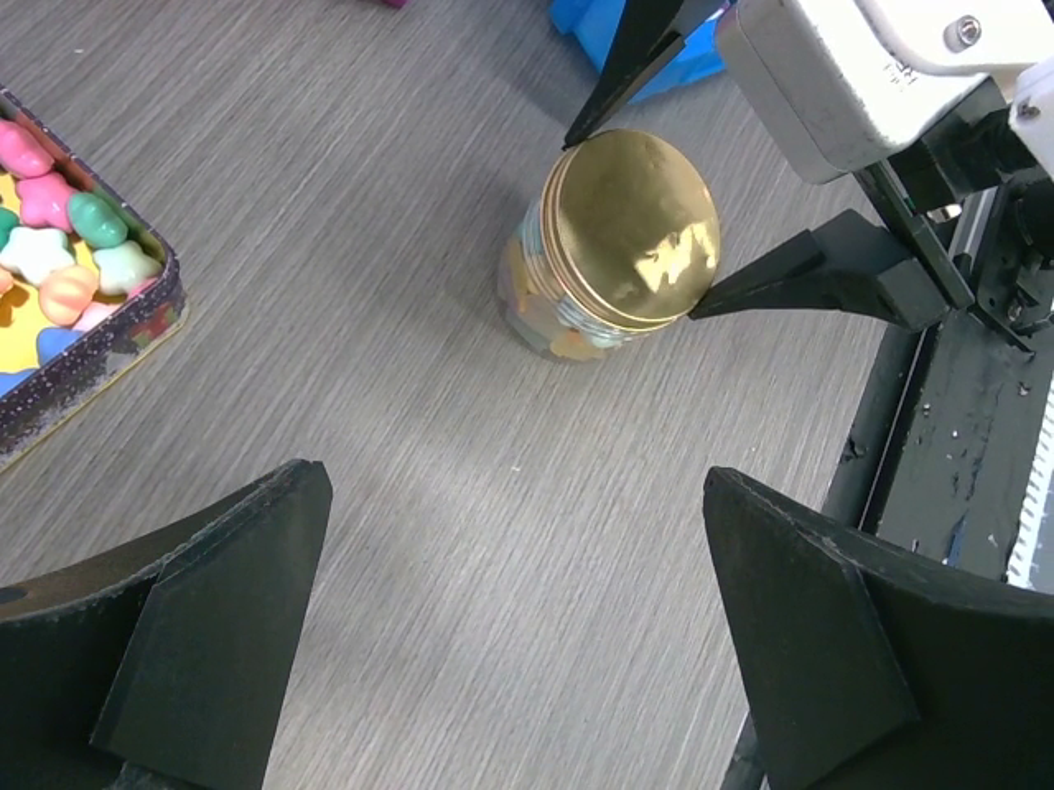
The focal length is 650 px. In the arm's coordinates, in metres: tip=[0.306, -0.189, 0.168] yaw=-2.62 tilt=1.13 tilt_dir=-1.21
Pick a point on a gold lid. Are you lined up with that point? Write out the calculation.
Gold lid: pixel (638, 234)
Spot straight below the gripper: (407, 510)
Error right in the picture ~ 0.074 m
Error up in the picture ~ 0.107 m
Picture right, in the arm's axes = (cos(yaw), sin(yaw)) = (cos(-2.62), sin(-2.62)) = (-0.867, -0.498)
Picture up, in the arm's axes = (-sin(yaw), cos(yaw)) = (0.498, -0.867)
Move = error right * picture right + error up * picture up = 0.074 * (-0.867, -0.498) + 0.107 * (0.498, -0.867) = (-0.011, -0.130) m
New position = tip + move = (0.306, -0.189) + (-0.011, -0.130) = (0.295, -0.319) m
Length of the move = sqrt((-0.011)**2 + (-0.130)**2) = 0.130 m
Lined up (within 0.02 m)? 0.130 >= 0.02, so no
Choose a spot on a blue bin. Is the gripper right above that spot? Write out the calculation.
Blue bin: pixel (685, 69)
Spot straight below the gripper: (407, 510)
Error right in the picture ~ 0.132 m
Error up in the picture ~ 0.233 m
Picture right, in the arm's axes = (cos(yaw), sin(yaw)) = (cos(-2.62), sin(-2.62)) = (-0.867, -0.498)
Picture up, in the arm's axes = (-sin(yaw), cos(yaw)) = (0.498, -0.867)
Move = error right * picture right + error up * picture up = 0.132 * (-0.867, -0.498) + 0.233 * (0.498, -0.867) = (0.002, -0.268) m
New position = tip + move = (0.306, -0.189) + (0.002, -0.268) = (0.308, -0.457) m
Length of the move = sqrt(0.002**2 + (-0.268)**2) = 0.268 m
Lined up (within 0.02 m)? 0.268 >= 0.02, so no
